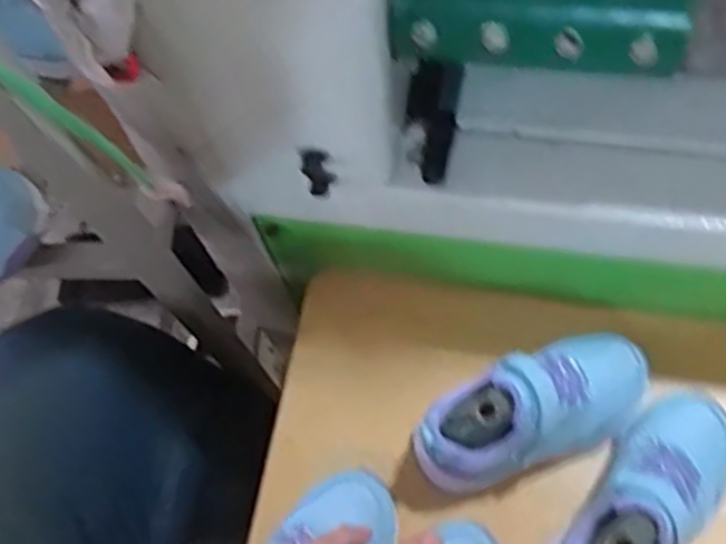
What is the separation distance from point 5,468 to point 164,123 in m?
0.24

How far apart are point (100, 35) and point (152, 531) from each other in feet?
1.11

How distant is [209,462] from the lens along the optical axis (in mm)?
608

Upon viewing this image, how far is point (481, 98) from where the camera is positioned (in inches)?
19.26

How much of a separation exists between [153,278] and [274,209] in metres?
0.10

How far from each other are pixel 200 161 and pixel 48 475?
0.730ft

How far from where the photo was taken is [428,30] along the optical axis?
0.41 meters

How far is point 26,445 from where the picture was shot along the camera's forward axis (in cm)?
52.0

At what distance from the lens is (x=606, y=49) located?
39.5 centimetres

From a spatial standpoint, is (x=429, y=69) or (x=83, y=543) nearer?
(x=429, y=69)

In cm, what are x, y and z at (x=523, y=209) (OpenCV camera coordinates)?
(9.2, -3.6, 47.0)

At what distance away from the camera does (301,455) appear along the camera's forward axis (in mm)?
558

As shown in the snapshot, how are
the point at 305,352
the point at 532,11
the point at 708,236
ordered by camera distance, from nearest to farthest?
the point at 532,11 → the point at 708,236 → the point at 305,352

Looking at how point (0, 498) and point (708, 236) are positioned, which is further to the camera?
point (0, 498)

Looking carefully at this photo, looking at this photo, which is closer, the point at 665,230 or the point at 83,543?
the point at 665,230

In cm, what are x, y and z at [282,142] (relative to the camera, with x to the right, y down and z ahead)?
(-4.4, -7.2, 45.8)

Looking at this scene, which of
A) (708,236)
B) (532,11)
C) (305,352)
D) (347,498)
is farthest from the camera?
(305,352)

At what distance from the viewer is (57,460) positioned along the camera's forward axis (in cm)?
52.4

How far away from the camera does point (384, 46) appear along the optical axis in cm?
42.1

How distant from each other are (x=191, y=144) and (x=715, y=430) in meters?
0.35

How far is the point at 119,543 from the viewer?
0.54 m

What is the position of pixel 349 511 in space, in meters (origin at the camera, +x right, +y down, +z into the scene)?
(-0.008, 0.144, 0.495)

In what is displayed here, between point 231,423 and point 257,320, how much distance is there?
0.15 metres
